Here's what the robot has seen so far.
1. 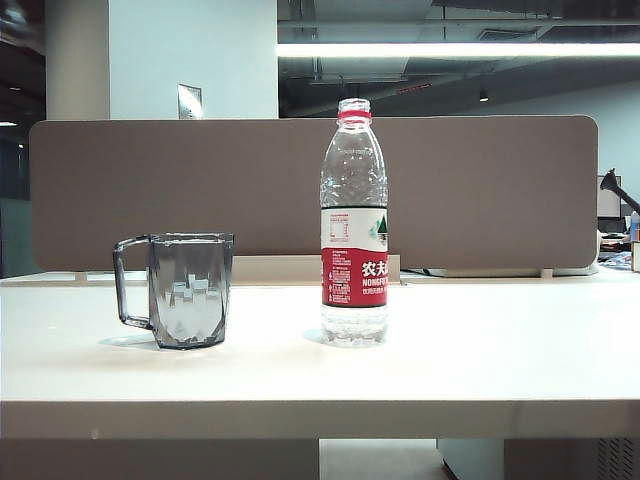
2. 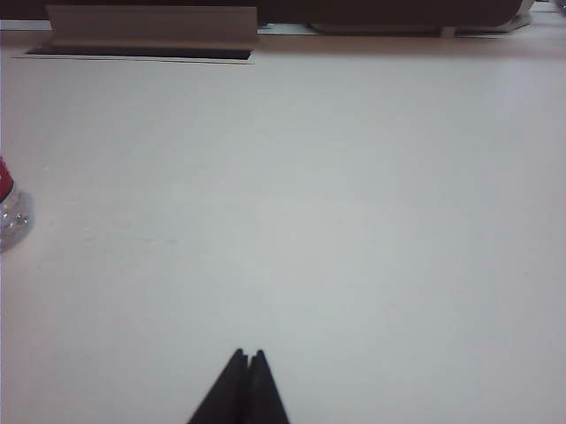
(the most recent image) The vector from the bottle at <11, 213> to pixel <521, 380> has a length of 342 mm.
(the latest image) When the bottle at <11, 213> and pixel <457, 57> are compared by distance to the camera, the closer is the bottle at <11, 213>.
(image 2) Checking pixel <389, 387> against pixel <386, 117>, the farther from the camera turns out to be pixel <386, 117>.
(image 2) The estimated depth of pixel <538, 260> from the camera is 276 mm.
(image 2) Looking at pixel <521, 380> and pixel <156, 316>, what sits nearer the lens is pixel <521, 380>.
